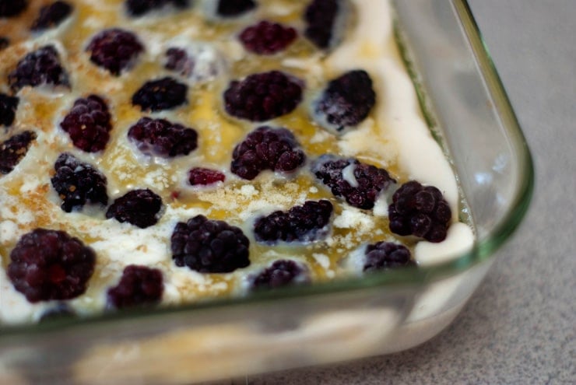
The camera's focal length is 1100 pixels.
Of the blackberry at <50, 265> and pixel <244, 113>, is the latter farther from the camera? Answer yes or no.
Yes.
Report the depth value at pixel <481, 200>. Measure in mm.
I'd estimate 324 millimeters.
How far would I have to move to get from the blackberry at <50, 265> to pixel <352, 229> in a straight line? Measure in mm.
Around 88 millimeters, point to point.
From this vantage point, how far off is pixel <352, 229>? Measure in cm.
Maybe 32.6 centimeters.
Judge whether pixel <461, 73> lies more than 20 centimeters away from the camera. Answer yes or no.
Yes.
